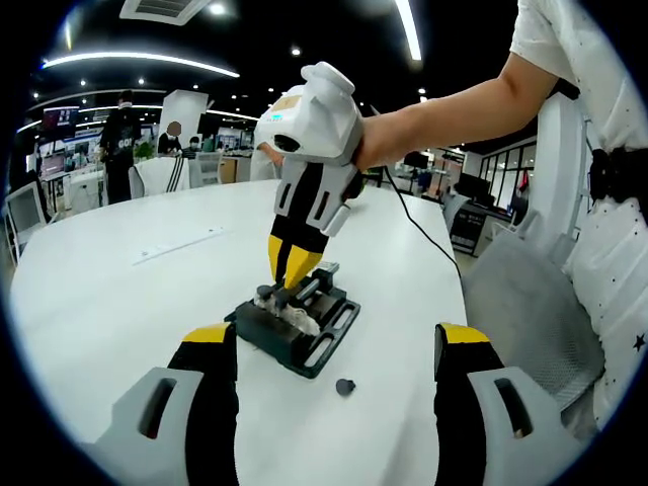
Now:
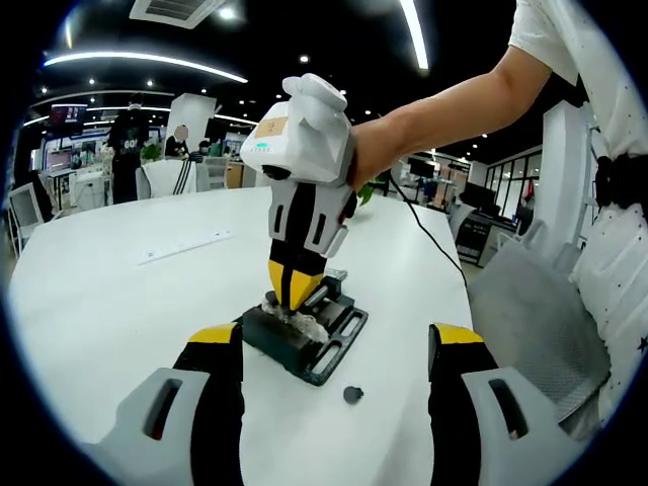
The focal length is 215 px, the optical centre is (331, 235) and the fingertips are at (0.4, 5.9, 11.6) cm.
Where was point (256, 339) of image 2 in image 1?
[249, 333]
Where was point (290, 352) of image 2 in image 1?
[282, 346]
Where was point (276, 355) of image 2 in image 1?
[269, 349]
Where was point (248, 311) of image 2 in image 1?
[240, 305]
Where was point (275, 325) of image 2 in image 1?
[267, 319]
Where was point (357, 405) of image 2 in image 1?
[351, 398]
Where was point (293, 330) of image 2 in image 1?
[284, 324]
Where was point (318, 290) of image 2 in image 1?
[309, 282]
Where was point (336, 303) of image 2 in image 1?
[328, 295]
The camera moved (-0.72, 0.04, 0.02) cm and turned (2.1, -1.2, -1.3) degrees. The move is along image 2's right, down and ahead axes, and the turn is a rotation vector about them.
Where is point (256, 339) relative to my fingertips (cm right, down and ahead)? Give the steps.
Same point in image 1: (249, 333)
Lens distortion: too large to triangulate
Depth ≈ 20.7 cm
Right of the camera ≈ -8.3 cm
Down from the camera ≈ 11.5 cm
From the fingertips = (right, down, depth) - fingertips = (-8.3, 11.5, 20.7) - (0.4, 5.9, 11.6) = (-8.7, 5.6, 9.1) cm
Between the fingers? no
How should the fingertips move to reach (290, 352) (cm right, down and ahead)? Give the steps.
Same point in image 1: (282, 346)
Lens distortion: too large to triangulate
Depth ≈ 18.5 cm
Right of the camera ≈ -4.1 cm
Down from the camera ≈ 11.5 cm
From the fingertips = (right, down, depth) - fingertips = (-4.1, 11.5, 18.5) - (0.4, 5.9, 11.6) = (-4.5, 5.6, 6.9) cm
Between the fingers? no
